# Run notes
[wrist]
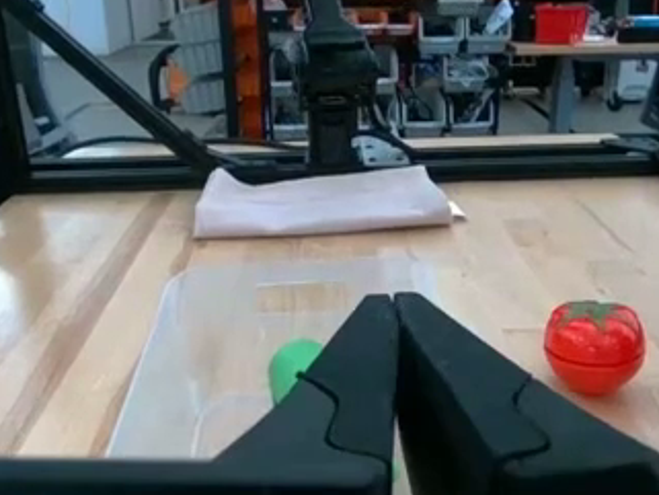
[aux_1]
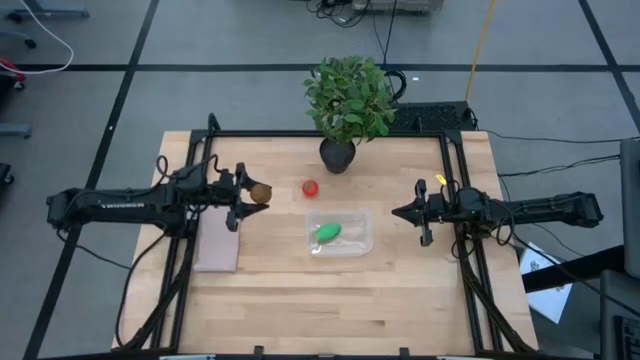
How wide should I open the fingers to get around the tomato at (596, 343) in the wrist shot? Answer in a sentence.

That'd be about 52 mm.

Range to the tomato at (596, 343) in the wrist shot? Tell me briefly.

Close to 359 mm.

